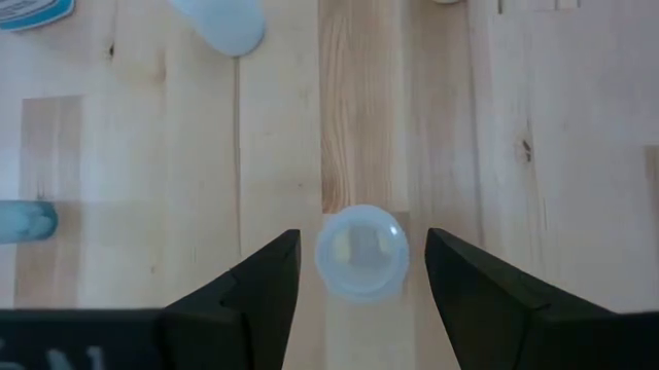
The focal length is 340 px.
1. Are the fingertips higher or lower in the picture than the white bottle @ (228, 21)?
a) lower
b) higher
a
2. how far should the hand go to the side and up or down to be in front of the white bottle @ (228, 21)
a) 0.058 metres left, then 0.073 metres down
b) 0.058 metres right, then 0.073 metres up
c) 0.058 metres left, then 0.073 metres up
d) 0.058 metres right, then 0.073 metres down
c
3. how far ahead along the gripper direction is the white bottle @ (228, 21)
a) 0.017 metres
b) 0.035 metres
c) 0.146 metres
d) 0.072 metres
d
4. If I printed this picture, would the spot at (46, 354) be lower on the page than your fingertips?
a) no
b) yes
b
